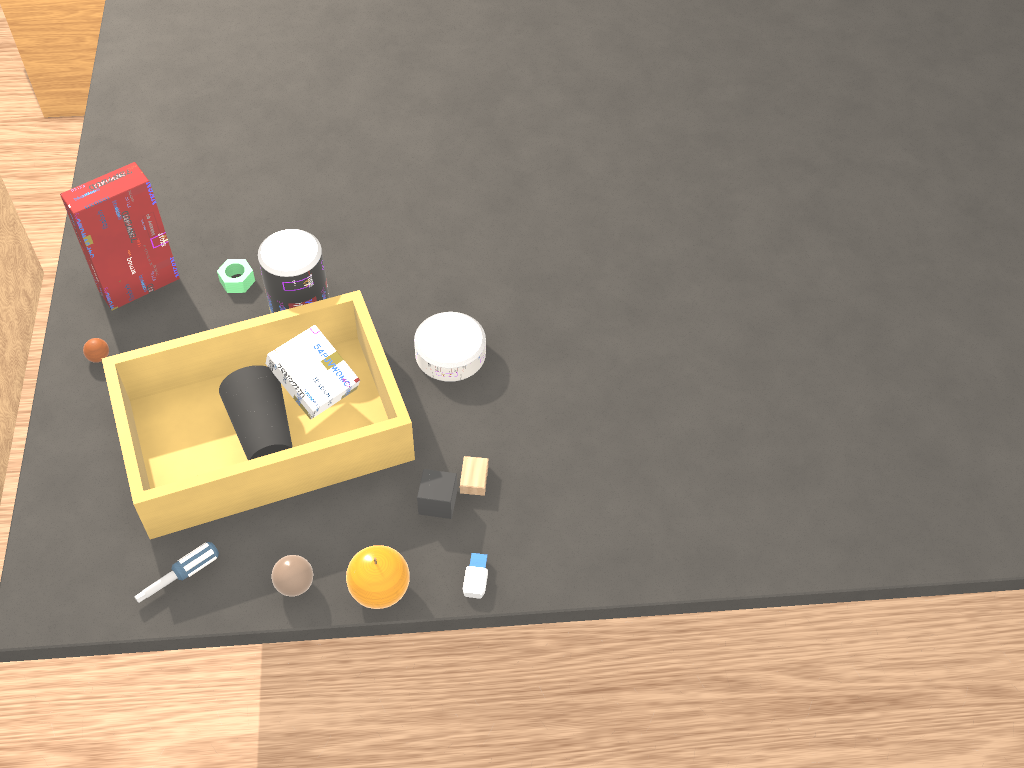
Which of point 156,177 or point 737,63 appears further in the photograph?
point 737,63

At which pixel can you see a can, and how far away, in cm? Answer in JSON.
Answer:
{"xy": [292, 269], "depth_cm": 138.4}

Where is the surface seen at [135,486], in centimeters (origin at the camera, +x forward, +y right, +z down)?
(125.1, -39.2, 10.7)

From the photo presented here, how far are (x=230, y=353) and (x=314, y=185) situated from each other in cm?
32.4

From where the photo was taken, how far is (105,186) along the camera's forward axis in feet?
4.499

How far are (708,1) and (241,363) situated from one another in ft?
3.134

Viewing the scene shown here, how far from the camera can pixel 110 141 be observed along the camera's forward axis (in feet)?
5.445

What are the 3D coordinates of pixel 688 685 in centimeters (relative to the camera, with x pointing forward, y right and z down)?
(195.3, 28.6, 48.9)

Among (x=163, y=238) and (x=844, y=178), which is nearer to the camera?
(x=163, y=238)

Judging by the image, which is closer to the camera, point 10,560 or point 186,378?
point 10,560

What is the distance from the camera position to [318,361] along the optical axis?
4.441 ft

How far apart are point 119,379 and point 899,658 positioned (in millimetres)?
1336

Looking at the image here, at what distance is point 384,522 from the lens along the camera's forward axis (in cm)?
131.7

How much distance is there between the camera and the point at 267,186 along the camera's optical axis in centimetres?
161.4

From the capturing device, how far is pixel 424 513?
4.327ft

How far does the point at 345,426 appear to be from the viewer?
138.6 cm

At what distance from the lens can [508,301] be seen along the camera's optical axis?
4.936ft

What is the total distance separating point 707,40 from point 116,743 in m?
1.415
